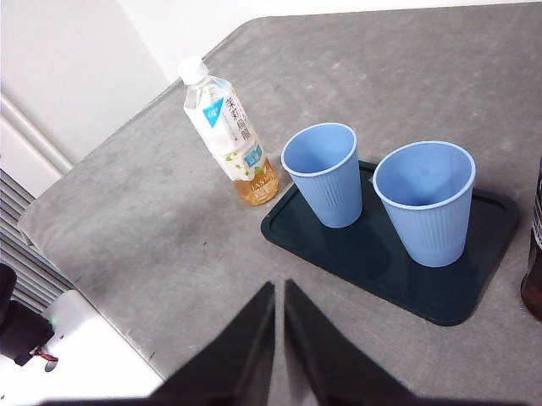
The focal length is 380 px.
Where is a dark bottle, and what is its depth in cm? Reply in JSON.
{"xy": [529, 285], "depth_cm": 30.8}
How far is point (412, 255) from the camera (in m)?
0.386
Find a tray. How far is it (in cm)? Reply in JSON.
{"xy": [364, 253], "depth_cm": 42.0}
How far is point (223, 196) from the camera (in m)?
0.578
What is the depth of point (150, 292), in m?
0.502
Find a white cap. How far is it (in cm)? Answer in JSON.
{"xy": [192, 71], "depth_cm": 41.5}
